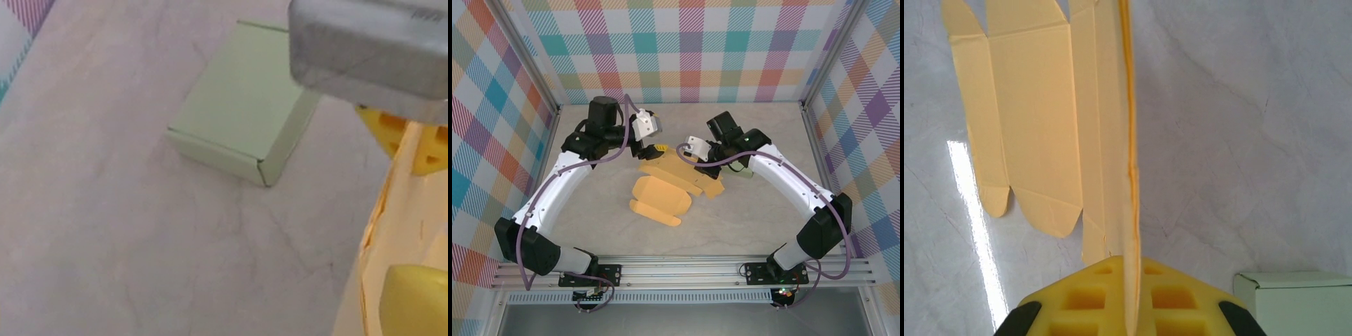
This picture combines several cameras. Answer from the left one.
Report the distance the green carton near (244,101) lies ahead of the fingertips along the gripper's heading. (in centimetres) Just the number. 35.4
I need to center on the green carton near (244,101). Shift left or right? right
